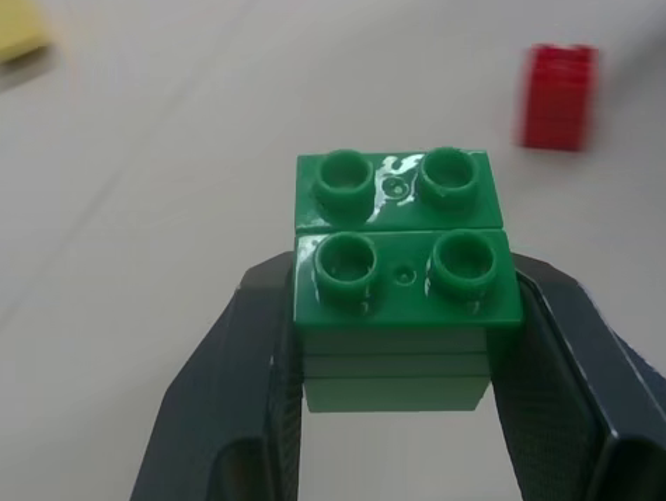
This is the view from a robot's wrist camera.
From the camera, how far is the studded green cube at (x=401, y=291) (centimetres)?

Roughly 7.8 cm

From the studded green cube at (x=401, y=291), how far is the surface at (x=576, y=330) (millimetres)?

Roughly 23 mm

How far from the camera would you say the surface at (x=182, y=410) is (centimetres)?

Roughly 6.2 cm

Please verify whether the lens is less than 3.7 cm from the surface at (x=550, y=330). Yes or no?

No

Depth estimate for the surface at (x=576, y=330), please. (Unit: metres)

Roughly 0.068 m

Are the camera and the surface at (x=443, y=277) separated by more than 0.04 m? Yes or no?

Yes

